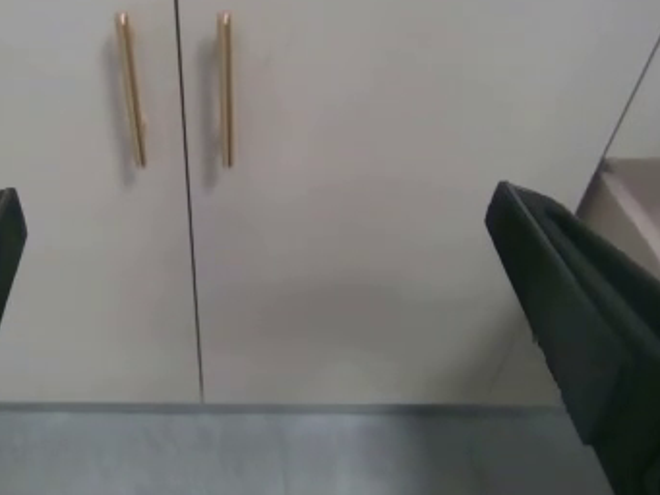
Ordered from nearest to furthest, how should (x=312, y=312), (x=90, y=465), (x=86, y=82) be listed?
(x=86, y=82)
(x=312, y=312)
(x=90, y=465)

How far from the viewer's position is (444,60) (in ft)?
1.85

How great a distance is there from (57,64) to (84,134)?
0.07 meters

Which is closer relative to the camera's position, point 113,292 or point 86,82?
point 86,82

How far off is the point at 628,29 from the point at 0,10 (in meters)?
0.52

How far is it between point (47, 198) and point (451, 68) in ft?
1.35

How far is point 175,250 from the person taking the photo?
0.68m

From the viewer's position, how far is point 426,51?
1.817 ft

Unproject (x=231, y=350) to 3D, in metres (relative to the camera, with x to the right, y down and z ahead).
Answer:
(-0.132, 0.138, 0.828)

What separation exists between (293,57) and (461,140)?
0.19 m

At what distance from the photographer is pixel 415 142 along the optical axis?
621 millimetres

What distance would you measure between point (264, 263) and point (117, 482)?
465 mm

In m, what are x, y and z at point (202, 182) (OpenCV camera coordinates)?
(-0.129, -0.065, 0.622)

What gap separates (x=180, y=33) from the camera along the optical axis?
50.6cm

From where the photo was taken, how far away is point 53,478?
90.3cm

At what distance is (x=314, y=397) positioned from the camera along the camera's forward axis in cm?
92.6

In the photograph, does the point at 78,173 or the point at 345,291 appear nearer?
the point at 78,173

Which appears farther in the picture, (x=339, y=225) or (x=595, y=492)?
(x=595, y=492)

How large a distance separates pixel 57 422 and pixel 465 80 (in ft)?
2.65

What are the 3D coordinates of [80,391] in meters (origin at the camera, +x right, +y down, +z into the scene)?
(-0.356, 0.209, 0.856)

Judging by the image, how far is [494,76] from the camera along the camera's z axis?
0.58m

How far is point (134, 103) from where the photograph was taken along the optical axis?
0.51 m

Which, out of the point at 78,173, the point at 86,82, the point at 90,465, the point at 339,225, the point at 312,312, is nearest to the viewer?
the point at 86,82
